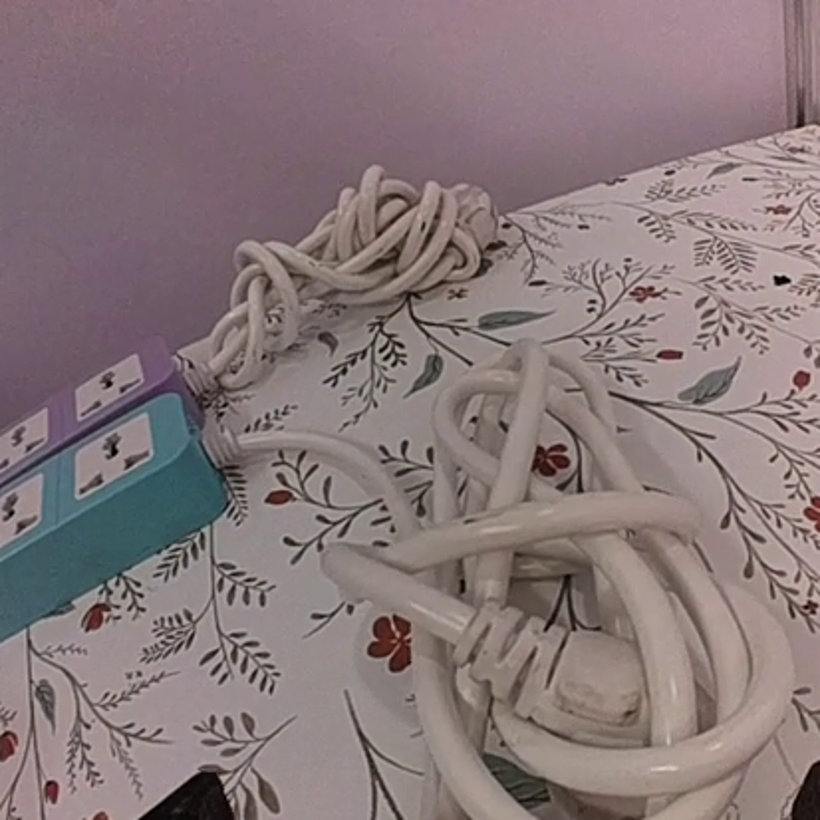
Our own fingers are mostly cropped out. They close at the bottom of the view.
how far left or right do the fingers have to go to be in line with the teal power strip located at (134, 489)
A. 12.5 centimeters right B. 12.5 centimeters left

B

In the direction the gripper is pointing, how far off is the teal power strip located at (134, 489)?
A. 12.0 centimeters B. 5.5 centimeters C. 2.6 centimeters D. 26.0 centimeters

A

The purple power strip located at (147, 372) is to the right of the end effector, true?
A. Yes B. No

B

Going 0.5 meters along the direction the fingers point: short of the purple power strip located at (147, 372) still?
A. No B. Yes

A

